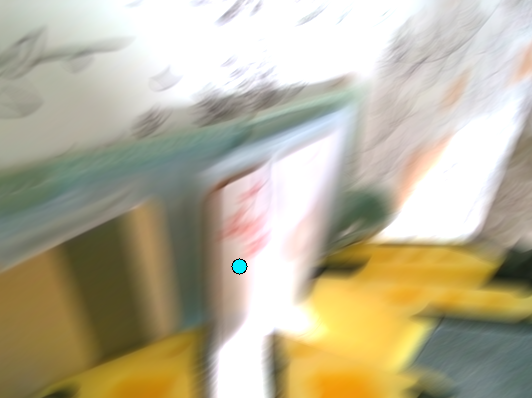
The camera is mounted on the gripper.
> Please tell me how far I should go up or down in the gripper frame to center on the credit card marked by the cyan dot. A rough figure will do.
Target offset 2 centimetres up.
